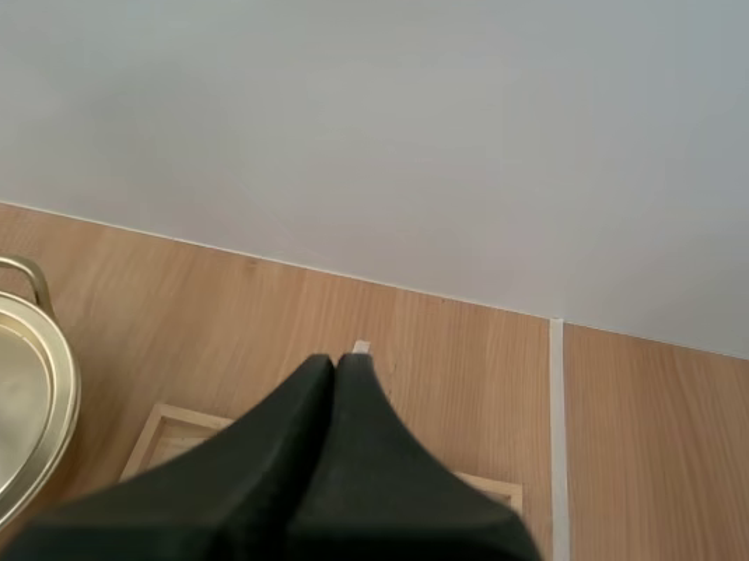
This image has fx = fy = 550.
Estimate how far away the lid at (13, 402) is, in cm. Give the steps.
Actual span ≈ 15.8 cm
Opposite edges: (13, 256), (13, 515)
Span in the image = 515 − 256 = 259 px
Depth = focal length × actual span / span in the image = 550 × 15.8 / 259 = 33.6 cm
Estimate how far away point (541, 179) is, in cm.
35.9
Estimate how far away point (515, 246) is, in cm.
41.7
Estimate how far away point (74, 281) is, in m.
0.45
